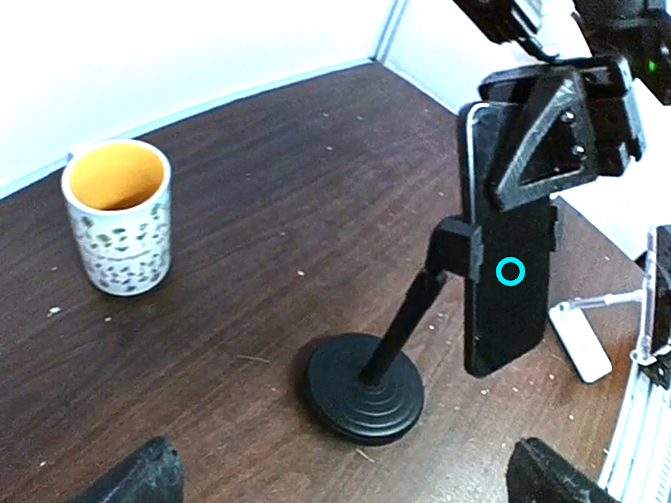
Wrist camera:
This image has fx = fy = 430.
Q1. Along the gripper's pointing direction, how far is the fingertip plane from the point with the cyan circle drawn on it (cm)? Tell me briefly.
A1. I'd say 12.8 cm.

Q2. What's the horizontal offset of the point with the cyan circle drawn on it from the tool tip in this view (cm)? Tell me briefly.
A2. Around 8.8 cm to the right.

